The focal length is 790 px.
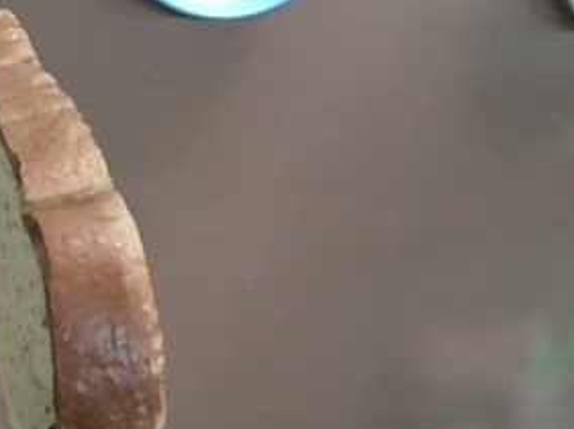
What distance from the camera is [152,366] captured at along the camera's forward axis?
127 millimetres

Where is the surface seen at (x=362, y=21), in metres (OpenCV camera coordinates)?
(0.056, -0.148, 0.616)

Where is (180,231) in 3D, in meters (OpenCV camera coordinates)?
(-0.081, 0.013, 0.595)

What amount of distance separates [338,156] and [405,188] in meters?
0.094

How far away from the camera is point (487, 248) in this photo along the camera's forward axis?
0.843 meters

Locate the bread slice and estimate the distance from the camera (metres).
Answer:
(52, 264), 0.123 metres

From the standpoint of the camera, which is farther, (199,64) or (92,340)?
(199,64)

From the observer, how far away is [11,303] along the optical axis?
158 millimetres

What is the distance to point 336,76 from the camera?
0.624 meters

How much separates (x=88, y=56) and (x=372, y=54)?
0.799ft

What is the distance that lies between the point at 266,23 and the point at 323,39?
0.188ft

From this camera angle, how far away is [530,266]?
0.902 metres

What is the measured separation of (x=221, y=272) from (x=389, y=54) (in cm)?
22.0

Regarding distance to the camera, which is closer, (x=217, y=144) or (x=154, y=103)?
(x=154, y=103)

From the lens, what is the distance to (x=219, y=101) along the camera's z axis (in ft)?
1.860

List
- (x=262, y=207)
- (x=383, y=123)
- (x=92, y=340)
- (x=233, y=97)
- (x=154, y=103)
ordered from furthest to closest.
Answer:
(x=383, y=123), (x=262, y=207), (x=233, y=97), (x=154, y=103), (x=92, y=340)

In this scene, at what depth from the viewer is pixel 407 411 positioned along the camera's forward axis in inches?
34.75

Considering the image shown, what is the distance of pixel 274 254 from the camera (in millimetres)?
666
